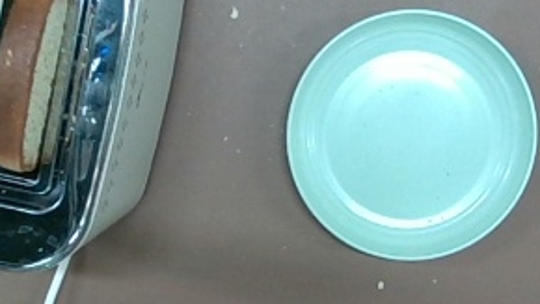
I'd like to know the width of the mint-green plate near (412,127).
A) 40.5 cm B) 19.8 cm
B
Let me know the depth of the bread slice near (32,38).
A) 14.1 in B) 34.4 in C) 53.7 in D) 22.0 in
A
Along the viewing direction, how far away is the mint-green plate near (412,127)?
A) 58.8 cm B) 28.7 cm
A
